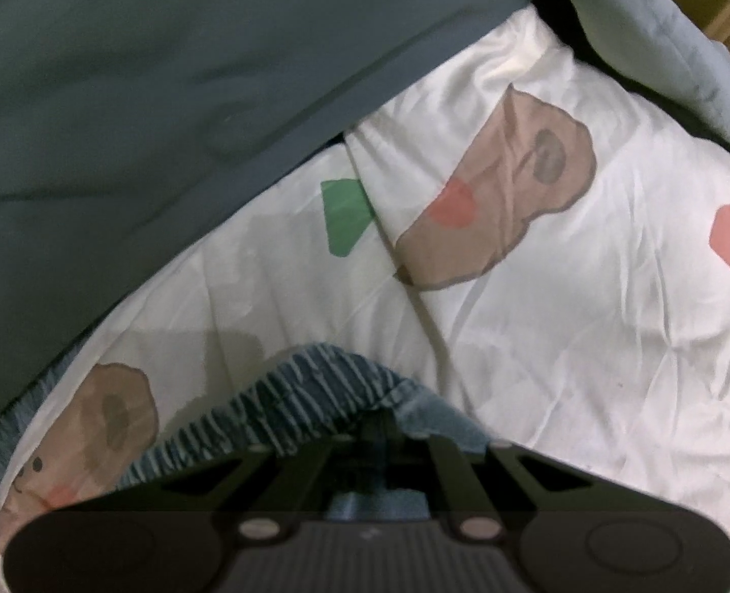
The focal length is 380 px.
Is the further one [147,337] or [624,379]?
[147,337]

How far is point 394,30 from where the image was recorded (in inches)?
6.96

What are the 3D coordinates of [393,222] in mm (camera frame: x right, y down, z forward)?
(15, -40, 201)

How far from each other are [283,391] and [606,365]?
157mm

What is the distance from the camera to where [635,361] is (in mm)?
156

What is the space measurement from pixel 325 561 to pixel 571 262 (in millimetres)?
191

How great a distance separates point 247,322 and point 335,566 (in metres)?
0.16

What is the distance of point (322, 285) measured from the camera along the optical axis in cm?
19.5

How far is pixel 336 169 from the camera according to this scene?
0.747 feet

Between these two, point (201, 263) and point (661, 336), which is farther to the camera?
point (201, 263)

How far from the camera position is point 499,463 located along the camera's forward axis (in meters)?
0.08

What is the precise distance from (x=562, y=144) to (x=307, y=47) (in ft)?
0.51

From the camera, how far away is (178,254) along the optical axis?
0.697 ft

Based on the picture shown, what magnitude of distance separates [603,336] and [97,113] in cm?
27.2

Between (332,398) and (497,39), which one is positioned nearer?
(332,398)

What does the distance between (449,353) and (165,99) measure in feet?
0.61

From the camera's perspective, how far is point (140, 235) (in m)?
0.18

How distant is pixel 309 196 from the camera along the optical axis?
22.0cm

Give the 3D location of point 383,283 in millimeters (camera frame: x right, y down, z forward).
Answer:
(9, -7, 192)

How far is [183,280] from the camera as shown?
0.20m

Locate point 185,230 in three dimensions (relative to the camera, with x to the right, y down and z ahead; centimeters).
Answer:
(-10.6, -4.1, 20.5)
